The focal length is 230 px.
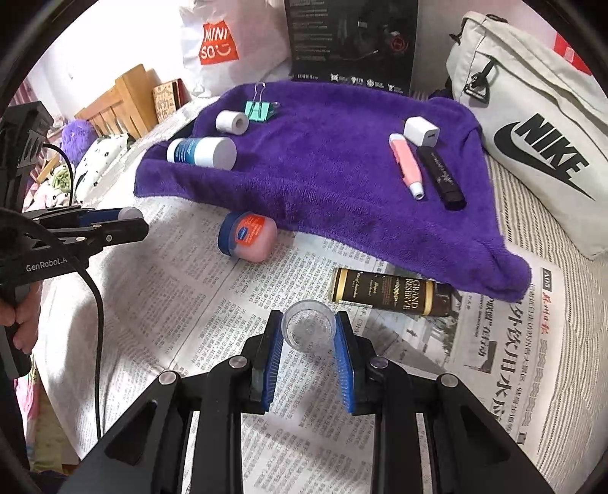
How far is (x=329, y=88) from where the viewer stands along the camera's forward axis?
0.808 feet

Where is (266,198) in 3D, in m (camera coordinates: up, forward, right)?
(0.041, 0.153, -0.029)

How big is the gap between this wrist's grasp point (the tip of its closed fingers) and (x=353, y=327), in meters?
0.027

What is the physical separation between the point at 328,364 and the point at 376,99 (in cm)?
28.7

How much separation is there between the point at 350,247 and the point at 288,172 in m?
0.094

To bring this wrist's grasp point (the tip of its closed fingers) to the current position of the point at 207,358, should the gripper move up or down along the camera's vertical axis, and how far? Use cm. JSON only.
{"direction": "down", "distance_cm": 2.7}

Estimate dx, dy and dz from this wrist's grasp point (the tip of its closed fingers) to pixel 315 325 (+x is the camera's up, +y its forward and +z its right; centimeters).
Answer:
(-0.3, 0.4, 0.3)

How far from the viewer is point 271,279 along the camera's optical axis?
0.511ft

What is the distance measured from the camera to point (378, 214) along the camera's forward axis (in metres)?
0.129

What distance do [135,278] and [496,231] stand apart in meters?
0.280

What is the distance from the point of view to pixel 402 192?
0.585 feet

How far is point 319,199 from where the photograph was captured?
13.8cm

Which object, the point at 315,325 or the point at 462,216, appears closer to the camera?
the point at 315,325

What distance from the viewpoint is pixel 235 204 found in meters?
0.175

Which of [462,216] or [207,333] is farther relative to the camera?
[462,216]

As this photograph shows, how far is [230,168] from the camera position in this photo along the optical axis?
0.691ft

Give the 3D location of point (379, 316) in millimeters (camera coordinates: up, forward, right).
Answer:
(-36, 137, 44)

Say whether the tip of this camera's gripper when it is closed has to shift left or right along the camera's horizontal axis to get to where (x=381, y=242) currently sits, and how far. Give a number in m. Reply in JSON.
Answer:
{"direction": "right", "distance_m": 0.043}

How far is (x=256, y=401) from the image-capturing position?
62mm

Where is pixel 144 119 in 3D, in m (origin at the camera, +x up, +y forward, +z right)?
(0.519, 0.597, -0.616)

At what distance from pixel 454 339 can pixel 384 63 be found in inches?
14.78

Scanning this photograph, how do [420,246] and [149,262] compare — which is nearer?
[420,246]

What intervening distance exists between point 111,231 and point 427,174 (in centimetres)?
26.8

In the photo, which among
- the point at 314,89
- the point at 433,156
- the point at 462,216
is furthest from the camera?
the point at 314,89

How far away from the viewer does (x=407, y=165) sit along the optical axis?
181 millimetres

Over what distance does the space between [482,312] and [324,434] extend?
12.9 cm

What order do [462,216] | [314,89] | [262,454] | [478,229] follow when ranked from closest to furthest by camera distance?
[262,454]
[478,229]
[462,216]
[314,89]
